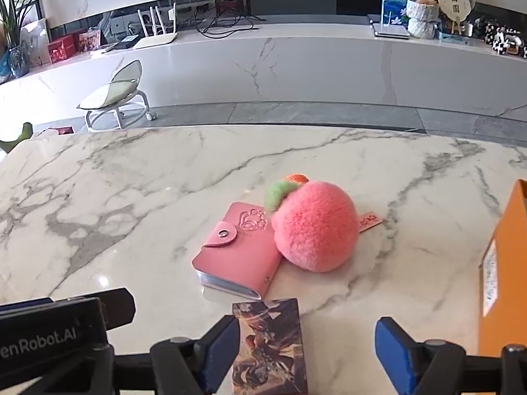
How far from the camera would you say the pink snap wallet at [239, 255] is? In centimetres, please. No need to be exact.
34cm
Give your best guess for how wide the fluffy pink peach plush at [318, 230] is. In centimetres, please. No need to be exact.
8cm
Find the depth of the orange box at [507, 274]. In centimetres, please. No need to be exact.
26cm
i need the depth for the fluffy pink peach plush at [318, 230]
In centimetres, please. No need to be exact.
31cm
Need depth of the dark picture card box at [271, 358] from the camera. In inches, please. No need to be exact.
10in
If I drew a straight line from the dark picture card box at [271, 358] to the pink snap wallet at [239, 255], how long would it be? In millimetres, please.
114mm
